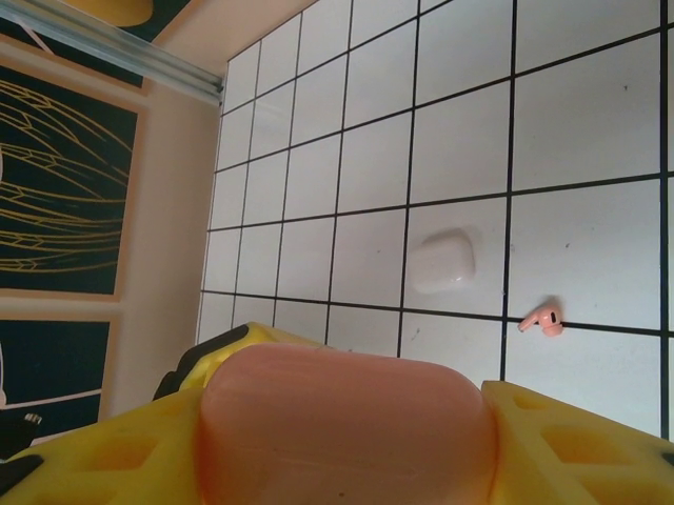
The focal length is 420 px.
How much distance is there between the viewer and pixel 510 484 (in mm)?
69

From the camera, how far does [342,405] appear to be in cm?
7.8

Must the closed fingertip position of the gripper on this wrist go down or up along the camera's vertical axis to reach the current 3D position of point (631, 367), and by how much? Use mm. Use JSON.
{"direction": "down", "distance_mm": 36}

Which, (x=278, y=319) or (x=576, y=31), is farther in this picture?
(x=278, y=319)

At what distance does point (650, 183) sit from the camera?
10.52 inches

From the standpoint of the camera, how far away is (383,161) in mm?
435

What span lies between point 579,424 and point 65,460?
83 millimetres

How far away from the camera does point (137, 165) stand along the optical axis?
2.288 feet

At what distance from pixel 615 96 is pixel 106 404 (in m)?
0.749

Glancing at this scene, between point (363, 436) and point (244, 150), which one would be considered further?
point (244, 150)

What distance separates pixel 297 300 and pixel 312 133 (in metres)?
0.212

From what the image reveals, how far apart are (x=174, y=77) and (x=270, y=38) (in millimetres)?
213

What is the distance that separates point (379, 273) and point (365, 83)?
0.714 feet

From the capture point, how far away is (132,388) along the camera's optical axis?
2.214ft

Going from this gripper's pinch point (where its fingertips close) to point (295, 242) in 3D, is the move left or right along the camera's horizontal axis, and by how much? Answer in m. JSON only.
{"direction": "left", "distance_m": 0.054}

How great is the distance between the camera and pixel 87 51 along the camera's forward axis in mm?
644

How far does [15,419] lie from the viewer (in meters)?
0.572

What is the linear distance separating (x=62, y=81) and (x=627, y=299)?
762mm

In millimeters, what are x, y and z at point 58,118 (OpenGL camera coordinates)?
(-419, 209, -620)

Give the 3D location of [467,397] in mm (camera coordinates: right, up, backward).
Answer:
(25, -27, -80)

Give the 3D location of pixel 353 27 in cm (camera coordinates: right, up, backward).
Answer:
(2.0, 27.5, -49.6)

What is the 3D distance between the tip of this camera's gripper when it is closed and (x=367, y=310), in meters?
0.335

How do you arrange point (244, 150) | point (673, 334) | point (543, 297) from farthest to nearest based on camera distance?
point (244, 150)
point (543, 297)
point (673, 334)

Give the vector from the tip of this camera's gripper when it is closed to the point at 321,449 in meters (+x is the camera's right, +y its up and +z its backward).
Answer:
(-0.005, -0.001, 0.017)

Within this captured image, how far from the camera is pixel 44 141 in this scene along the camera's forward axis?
608mm

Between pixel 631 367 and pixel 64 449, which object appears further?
pixel 631 367

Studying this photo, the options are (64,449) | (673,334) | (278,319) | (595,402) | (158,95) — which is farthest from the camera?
(158,95)
